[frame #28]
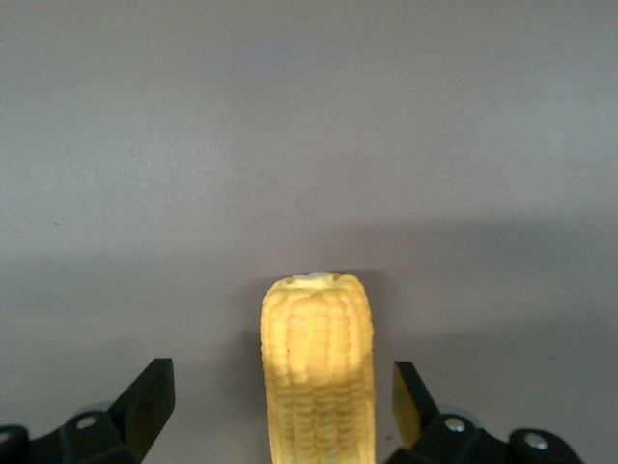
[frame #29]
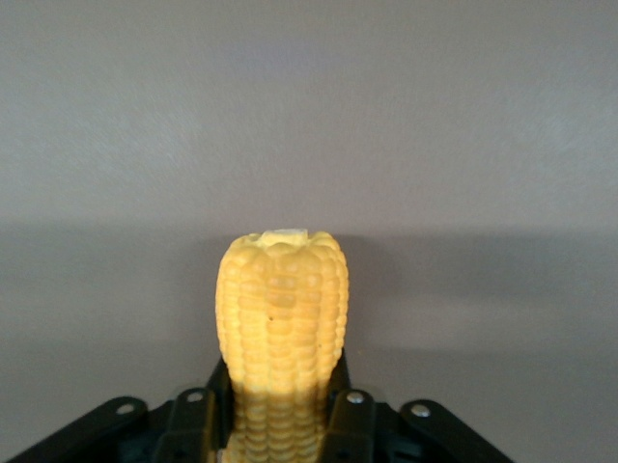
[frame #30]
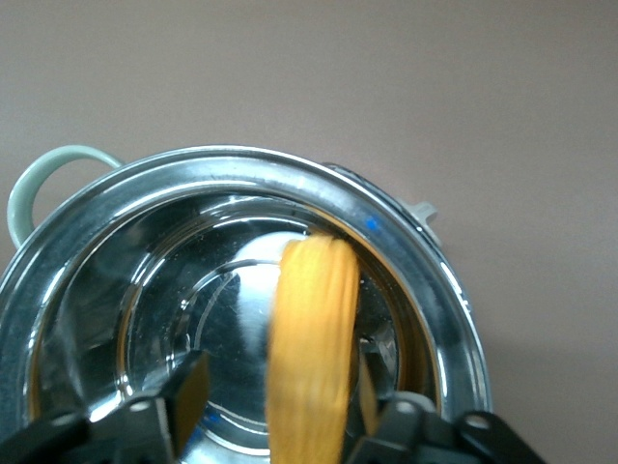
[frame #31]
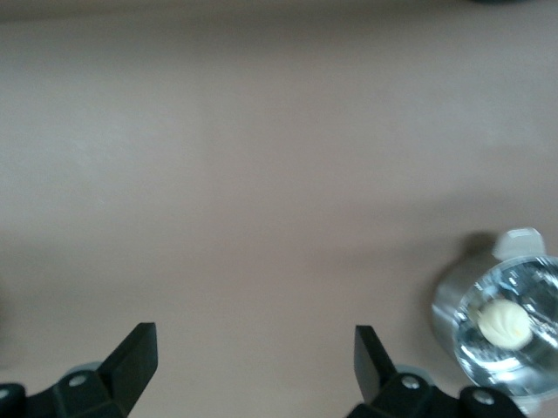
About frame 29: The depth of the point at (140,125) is 17 cm.
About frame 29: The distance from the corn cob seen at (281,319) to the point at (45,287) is 13 cm.
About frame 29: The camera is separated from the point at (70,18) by 16 cm.
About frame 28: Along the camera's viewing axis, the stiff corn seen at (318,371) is 15 cm out.
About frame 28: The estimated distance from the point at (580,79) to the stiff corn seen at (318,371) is 18 cm.
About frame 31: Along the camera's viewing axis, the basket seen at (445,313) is 55 cm out.
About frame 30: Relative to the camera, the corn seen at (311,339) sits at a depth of 17 cm.
